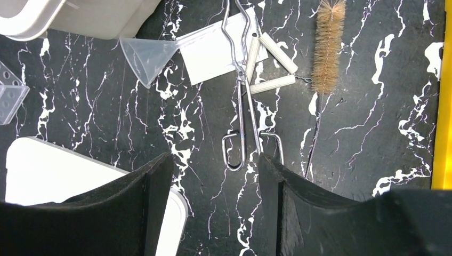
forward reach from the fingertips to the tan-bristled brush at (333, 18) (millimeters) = 149
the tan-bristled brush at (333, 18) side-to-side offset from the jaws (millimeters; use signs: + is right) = 117
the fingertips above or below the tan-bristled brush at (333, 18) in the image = below
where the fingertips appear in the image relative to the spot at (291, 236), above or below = above
